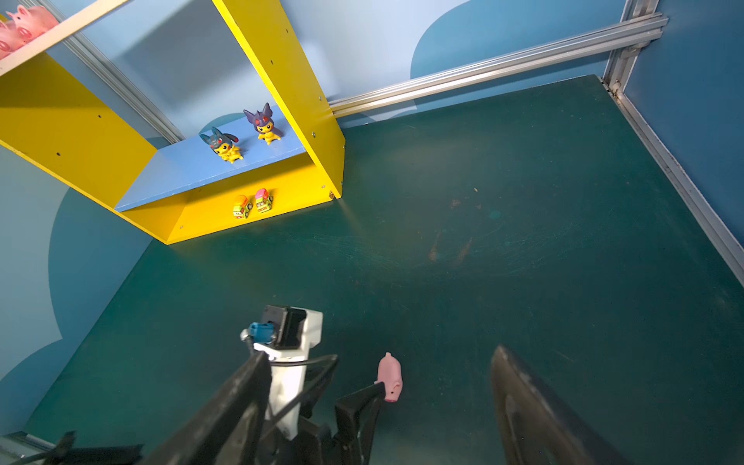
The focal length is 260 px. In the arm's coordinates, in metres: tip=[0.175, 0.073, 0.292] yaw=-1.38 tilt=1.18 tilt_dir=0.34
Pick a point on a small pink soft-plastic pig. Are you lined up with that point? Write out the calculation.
Small pink soft-plastic pig: pixel (388, 370)
Where the gripper would land if lowered vertically: (453, 425)
Gap right in the image ≈ -0.070 m
Gap up in the image ≈ 0.052 m
Image right, in the arm's axes = (cos(yaw), sin(yaw)) = (cos(-1.38), sin(-1.38)) = (0.190, -0.982)
Image up, in the arm's axes = (-sin(yaw), cos(yaw)) = (0.982, 0.190)
Move = gap right × image right + gap up × image up = -0.070 × (0.190, -0.982) + 0.052 × (0.982, 0.190) = (0.038, 0.079) m
Goal = tip + move = (0.175, 0.073) + (0.038, 0.079) = (0.213, 0.152) m
Distance to move = √(0.038² + 0.079²) = 0.088 m
Lined up (within 0.02 m)? 0.088 ≥ 0.02, so no
